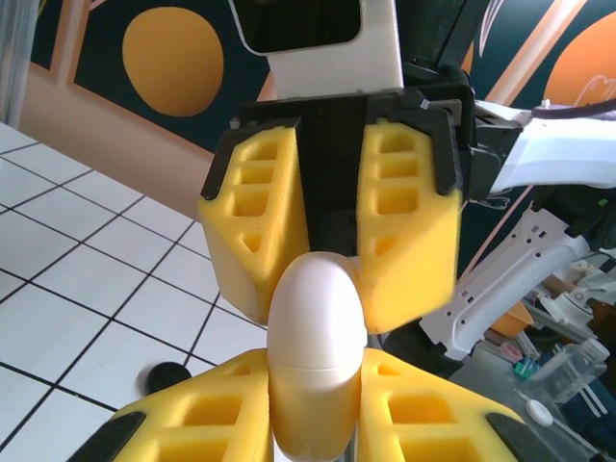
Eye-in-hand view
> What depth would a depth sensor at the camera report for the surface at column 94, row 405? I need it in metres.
0.356 metres
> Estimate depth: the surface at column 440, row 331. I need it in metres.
0.448 metres
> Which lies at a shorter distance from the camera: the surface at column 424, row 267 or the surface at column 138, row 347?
The surface at column 424, row 267
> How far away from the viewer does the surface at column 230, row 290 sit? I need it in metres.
0.104 metres
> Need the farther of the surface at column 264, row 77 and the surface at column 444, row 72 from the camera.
The surface at column 264, row 77
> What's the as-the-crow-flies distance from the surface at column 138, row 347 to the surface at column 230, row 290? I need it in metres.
0.385 metres
